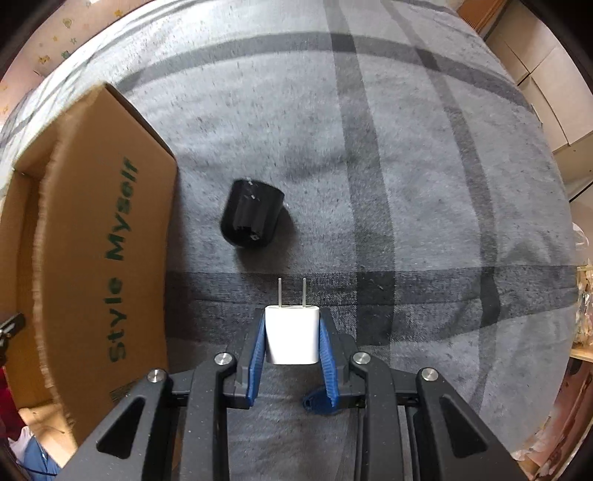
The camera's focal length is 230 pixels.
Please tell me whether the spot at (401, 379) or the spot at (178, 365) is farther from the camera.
The spot at (178, 365).
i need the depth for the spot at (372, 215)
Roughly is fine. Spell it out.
Sixteen centimetres.
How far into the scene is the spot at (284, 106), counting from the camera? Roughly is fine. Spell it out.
Seventeen centimetres.
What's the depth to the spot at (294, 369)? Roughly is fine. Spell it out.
Fifteen centimetres.
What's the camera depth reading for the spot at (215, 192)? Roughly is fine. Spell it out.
Seventeen centimetres.
